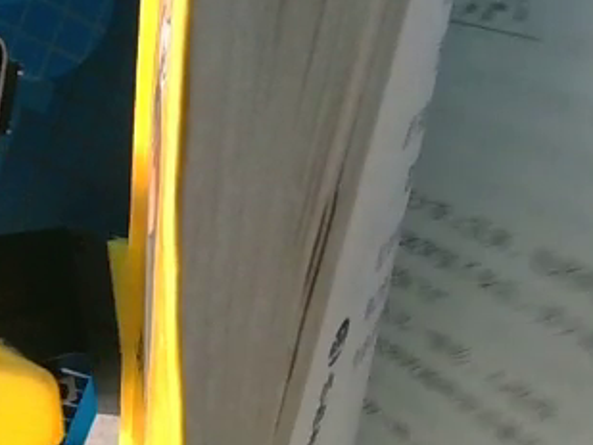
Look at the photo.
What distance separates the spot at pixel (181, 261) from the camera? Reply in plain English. It's 60 mm away.
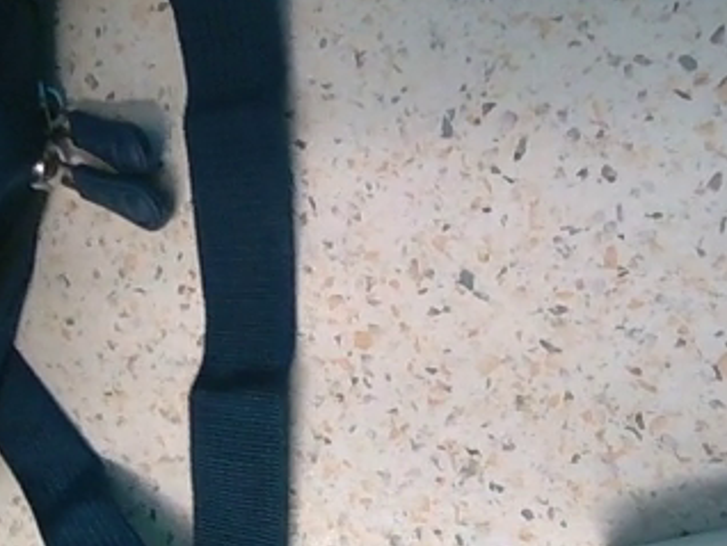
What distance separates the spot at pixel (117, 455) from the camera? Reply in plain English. It's 225 mm away.
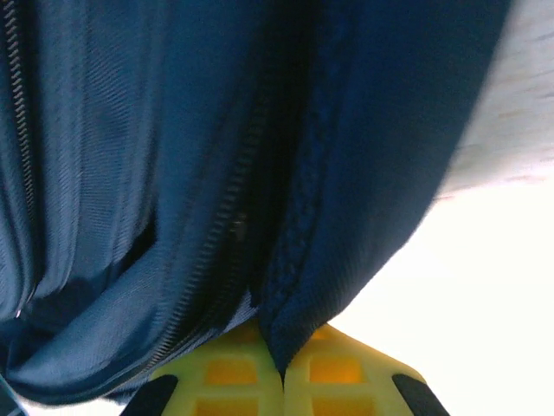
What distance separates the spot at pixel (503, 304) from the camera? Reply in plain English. It's 110 mm away.
